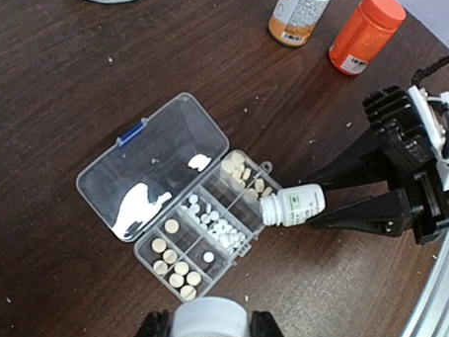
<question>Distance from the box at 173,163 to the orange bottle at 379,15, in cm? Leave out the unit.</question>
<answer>26.6</answer>
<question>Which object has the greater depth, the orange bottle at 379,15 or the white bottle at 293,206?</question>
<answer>orange bottle</answer>
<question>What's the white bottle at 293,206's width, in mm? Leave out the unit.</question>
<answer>28</answer>
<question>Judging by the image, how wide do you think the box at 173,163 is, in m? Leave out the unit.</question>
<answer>0.137</answer>
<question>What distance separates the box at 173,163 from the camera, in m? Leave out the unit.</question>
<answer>0.279</answer>
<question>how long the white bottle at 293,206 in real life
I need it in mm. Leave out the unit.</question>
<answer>48</answer>
